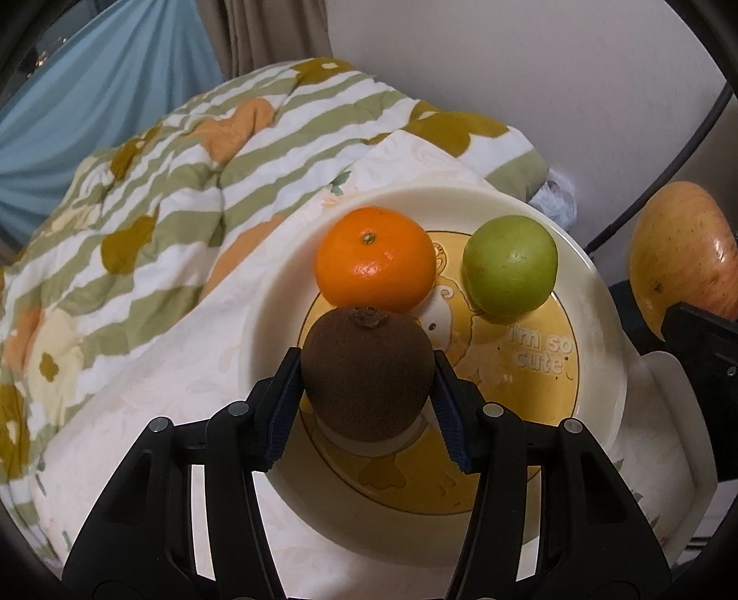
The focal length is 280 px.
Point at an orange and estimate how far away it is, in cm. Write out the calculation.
Pixel: (375, 259)
Edges: (315, 252), (436, 265)
Apparent size = sqrt((436 - 315)**2 + (265 - 252)**2) = 122 px
Actual size ~ 5.6 cm
Depth = focal length * actual size / apparent size = 280 * 5.6 / 122 = 12.9 cm
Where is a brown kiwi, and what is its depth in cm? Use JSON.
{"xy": [367, 365], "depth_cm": 9.0}
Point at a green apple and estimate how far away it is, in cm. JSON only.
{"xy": [510, 266], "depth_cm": 11.3}
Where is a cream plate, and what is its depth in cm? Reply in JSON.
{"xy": [595, 323], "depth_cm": 12.3}
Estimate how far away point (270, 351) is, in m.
0.128
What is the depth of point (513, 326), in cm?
14.4
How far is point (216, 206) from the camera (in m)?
0.444
